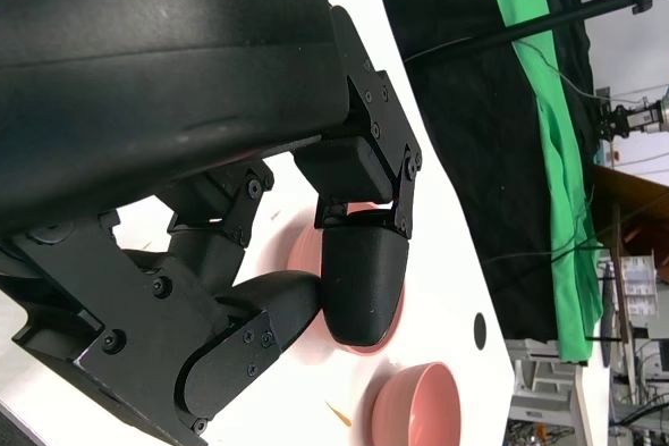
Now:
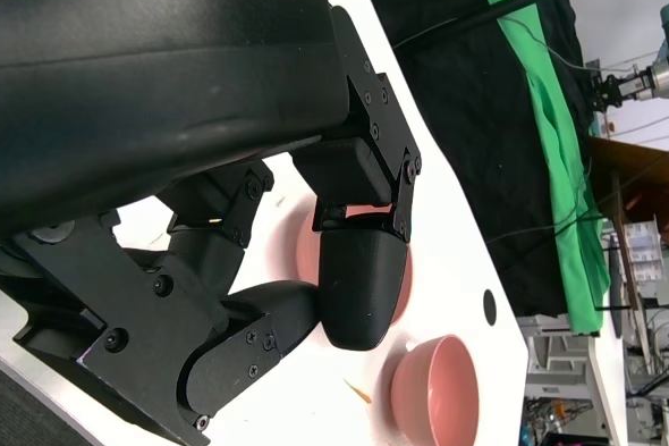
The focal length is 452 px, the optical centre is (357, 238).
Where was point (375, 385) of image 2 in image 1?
[356, 409]
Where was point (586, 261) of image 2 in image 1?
[581, 290]
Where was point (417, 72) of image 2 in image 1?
[427, 87]
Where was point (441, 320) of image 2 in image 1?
[430, 343]
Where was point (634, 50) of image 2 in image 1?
[645, 81]
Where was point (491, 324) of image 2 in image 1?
[480, 348]
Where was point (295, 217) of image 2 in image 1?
[289, 232]
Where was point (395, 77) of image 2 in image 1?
[404, 94]
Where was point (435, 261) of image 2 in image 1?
[429, 282]
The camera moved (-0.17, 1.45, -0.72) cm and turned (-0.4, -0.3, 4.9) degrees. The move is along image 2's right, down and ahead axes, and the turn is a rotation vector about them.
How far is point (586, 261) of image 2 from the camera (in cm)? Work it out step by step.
Same point in image 1: (581, 290)
Lens distortion: small
Corrected for the turn = (581, 290) rotated by (0.4, 0.3, -4.9) degrees = (587, 267)
Parallax in y = 267 - 261 = 6 px, too small to triangulate
Depth by eye: about 101.1 cm
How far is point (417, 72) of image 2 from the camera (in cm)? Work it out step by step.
Same point in image 1: (427, 87)
Lens distortion: small
Corrected for the turn = (427, 87) rotated by (0.4, 0.3, -4.9) degrees = (416, 78)
Parallax in y = 78 - 72 = 6 px, too small to triangulate
Depth by eye: about 82.2 cm
